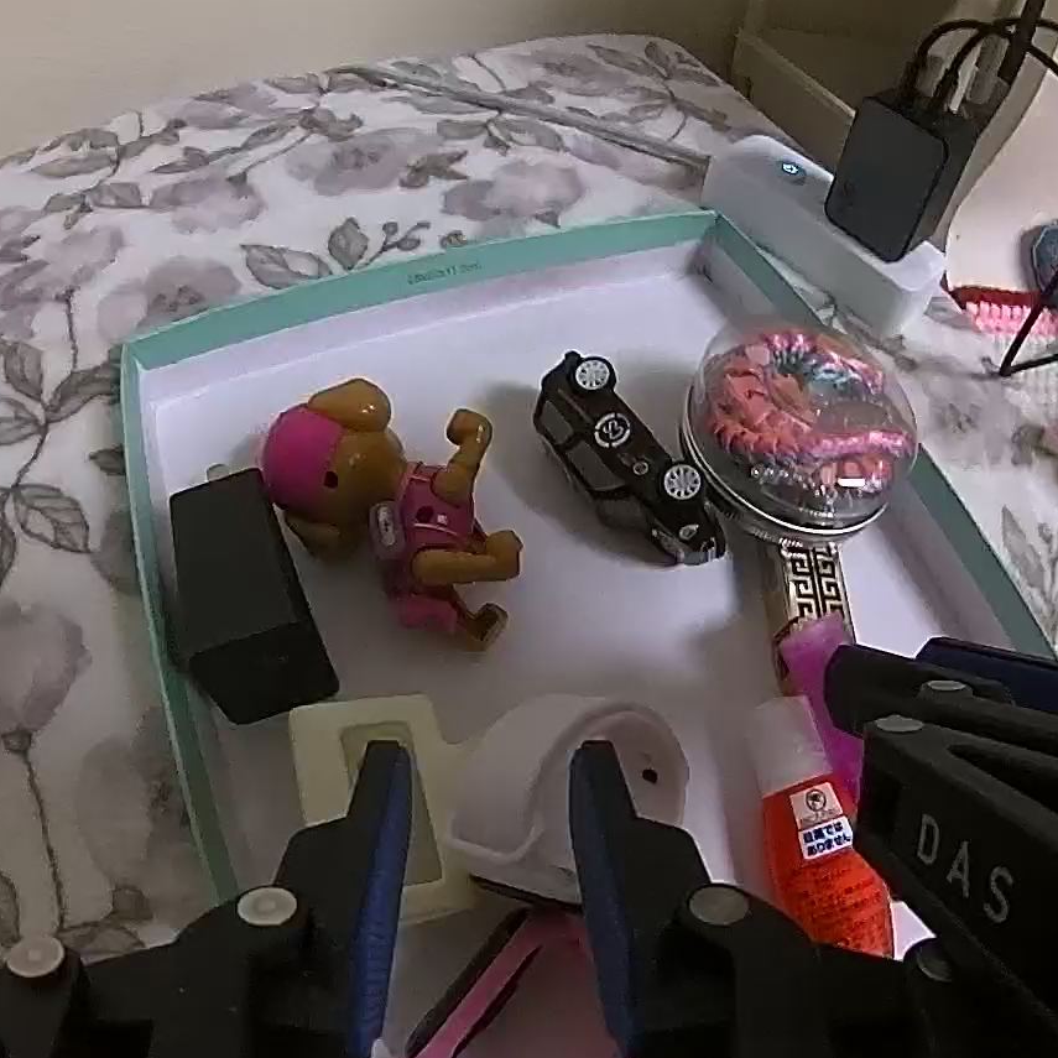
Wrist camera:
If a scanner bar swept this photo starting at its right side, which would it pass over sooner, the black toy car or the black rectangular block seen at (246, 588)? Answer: the black toy car
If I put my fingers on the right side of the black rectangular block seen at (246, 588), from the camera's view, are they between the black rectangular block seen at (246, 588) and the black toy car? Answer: yes
